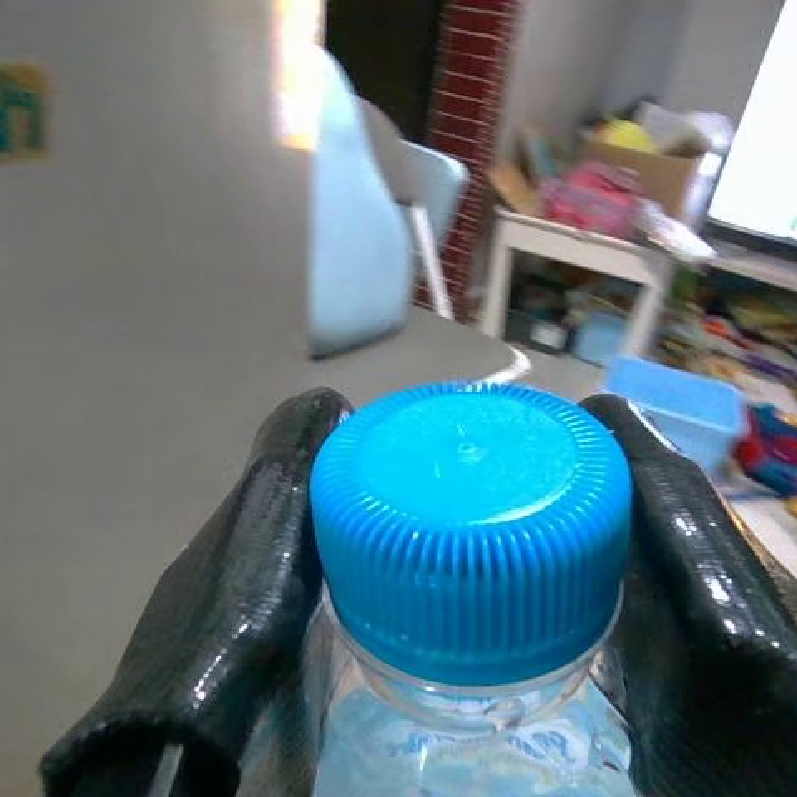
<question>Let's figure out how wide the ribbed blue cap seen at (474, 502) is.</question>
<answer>1.2 inches</answer>
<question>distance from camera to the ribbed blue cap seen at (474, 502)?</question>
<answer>2.5 inches</answer>
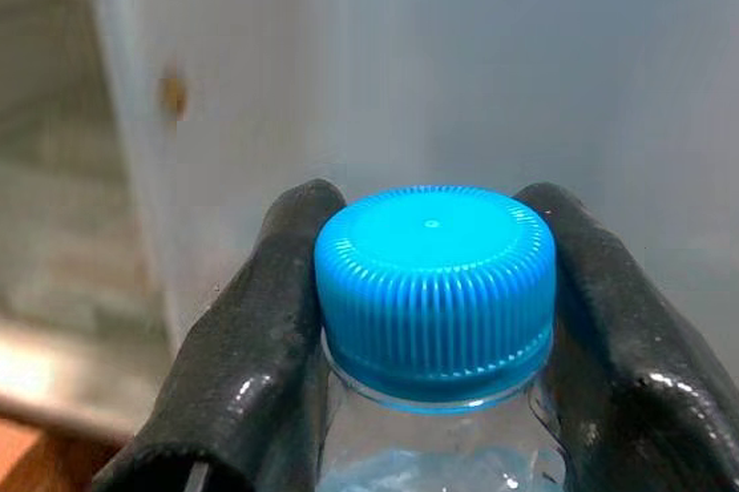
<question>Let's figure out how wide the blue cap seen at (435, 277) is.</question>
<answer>1.1 inches</answer>
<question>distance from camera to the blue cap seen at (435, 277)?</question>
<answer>2.4 inches</answer>
